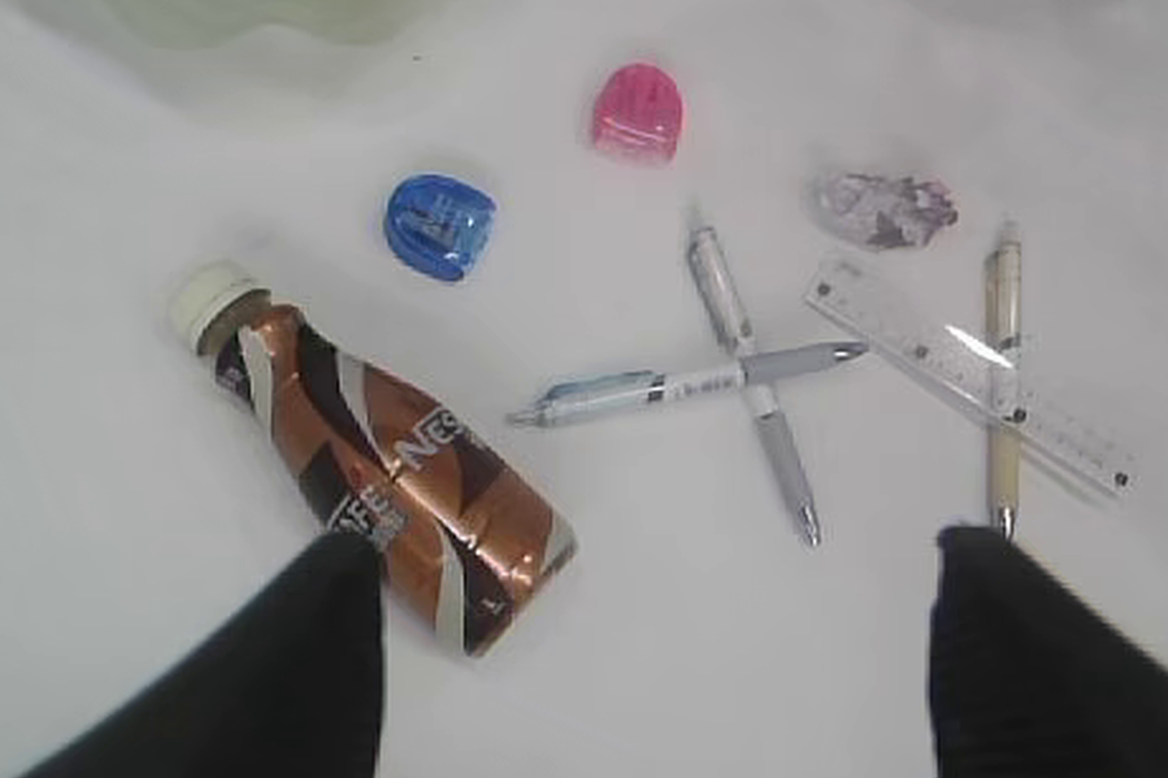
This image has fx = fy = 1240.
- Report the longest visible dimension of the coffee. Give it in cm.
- 16.4 centimeters
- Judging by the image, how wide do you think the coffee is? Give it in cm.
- 5.2 centimeters
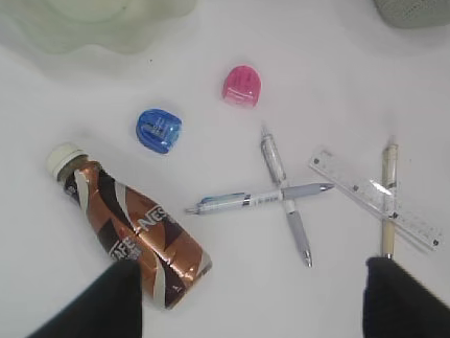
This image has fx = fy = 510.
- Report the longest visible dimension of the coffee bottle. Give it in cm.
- 16.4 centimeters
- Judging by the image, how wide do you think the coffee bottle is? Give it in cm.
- 5.3 centimeters
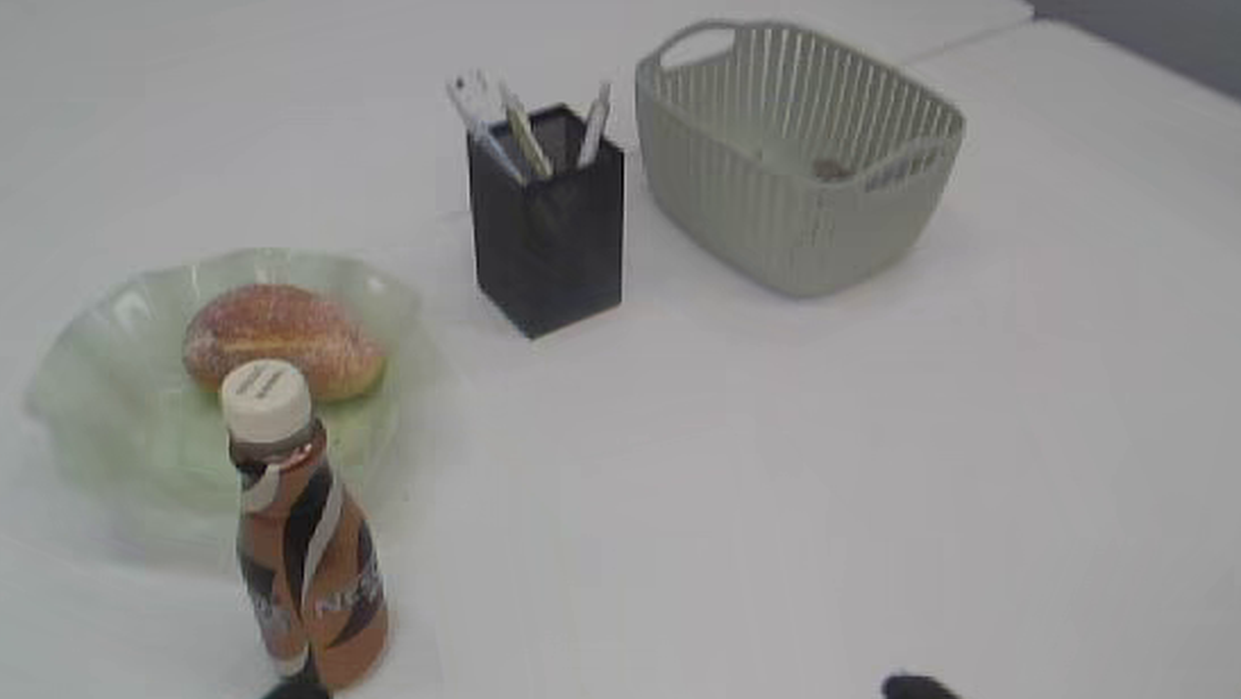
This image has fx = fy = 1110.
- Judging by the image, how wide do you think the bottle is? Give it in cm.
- 5.1 centimeters
